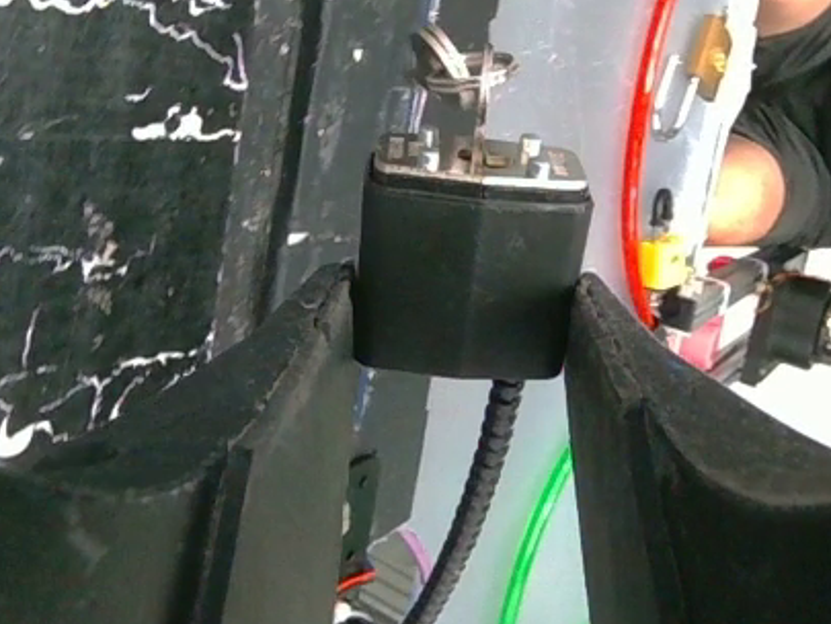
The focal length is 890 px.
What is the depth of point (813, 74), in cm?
113.7
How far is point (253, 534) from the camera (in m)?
0.07
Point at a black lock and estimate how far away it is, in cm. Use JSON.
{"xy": [475, 210], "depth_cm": 12.5}
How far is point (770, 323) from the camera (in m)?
1.02
